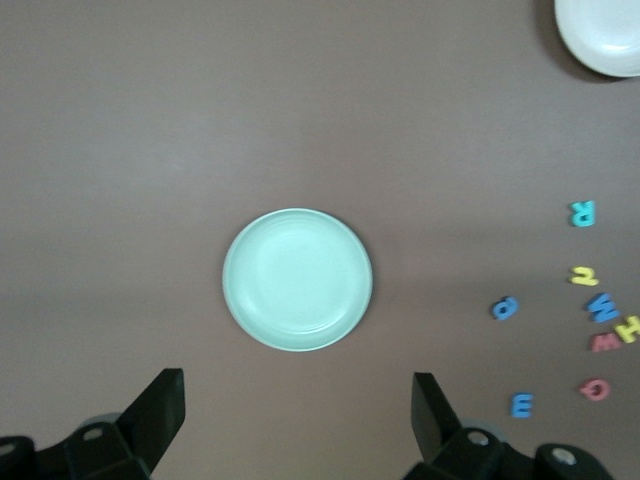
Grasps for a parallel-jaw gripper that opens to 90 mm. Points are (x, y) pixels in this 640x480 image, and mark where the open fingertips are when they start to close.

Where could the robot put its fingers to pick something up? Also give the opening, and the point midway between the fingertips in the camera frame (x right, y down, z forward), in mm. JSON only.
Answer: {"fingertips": [[336, 280], [382, 281]], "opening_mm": 63, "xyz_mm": [51, 51, 543]}

